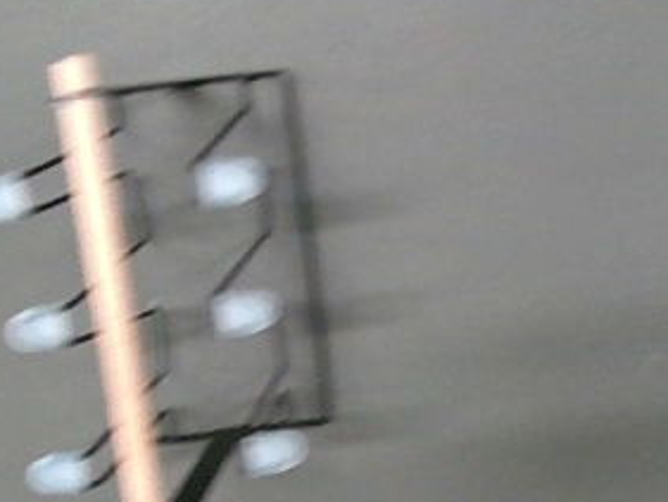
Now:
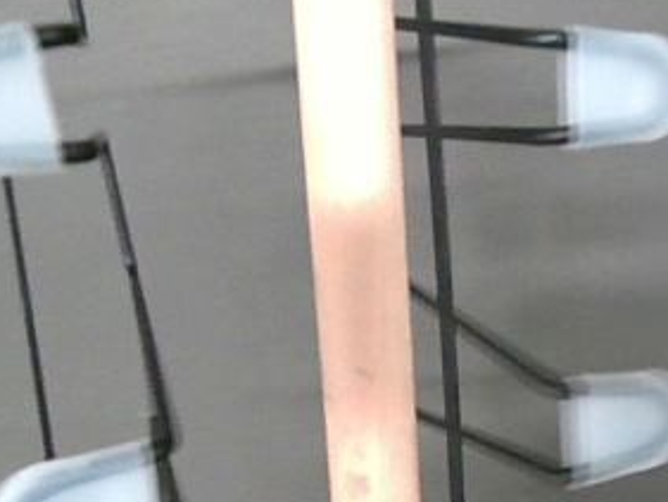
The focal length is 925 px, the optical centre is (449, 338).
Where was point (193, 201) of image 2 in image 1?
[172, 134]
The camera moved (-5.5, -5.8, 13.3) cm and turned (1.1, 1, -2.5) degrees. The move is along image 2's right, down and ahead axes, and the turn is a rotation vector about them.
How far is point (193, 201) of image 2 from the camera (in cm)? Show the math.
Same point in image 1: (172, 134)
Lens distortion: small
Corrected for the turn = (172, 134) rotated by (-1.1, -1, 2.5) degrees = (164, 139)
Disparity in y = 139 − 201 = -62 px
Pixels from centre = 139 − 338 = -199 px
Depth = (focal length × move down − pixels from centre × move ahead) ÷ disparity = (925 × (-5.8) − (-199) × 13.3) ÷ (-62) = (-5365 − (-2646.7)) ÷ (-62) = -2718.3 ÷ (-62) = 43.8 cm
